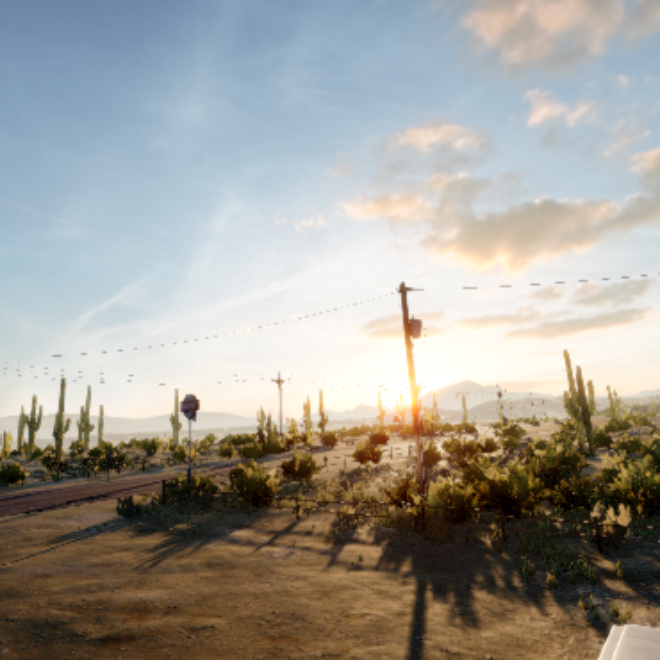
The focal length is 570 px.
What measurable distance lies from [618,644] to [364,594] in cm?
1116

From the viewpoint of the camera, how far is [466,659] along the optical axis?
9623 millimetres

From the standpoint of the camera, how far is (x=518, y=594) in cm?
1287

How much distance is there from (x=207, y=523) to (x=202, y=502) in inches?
121

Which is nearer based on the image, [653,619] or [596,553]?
[653,619]

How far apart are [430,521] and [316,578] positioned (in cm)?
570

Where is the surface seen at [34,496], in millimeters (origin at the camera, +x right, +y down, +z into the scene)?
(-15499, 8740, 28996)

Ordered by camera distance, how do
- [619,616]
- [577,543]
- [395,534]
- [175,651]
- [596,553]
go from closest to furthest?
[175,651]
[619,616]
[596,553]
[577,543]
[395,534]

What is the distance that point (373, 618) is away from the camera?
11.4 m

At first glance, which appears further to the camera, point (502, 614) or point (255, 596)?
point (255, 596)

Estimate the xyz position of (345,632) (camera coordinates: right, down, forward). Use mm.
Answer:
(153, 5280, 10648)

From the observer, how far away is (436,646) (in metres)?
10.0

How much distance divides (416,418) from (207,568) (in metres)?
8.97

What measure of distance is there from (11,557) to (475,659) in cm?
1287

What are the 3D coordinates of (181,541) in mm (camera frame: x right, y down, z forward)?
(-4769, 6576, 17998)

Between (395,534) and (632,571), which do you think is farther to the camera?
(395,534)

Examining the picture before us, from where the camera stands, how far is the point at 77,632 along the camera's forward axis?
34.0 ft

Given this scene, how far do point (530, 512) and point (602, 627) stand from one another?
12.3 meters

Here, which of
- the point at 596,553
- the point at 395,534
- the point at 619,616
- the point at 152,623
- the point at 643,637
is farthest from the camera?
the point at 395,534

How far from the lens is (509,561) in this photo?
15.8 metres

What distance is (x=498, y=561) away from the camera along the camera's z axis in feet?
51.6

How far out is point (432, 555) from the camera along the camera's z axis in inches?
643

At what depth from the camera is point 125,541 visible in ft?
58.7
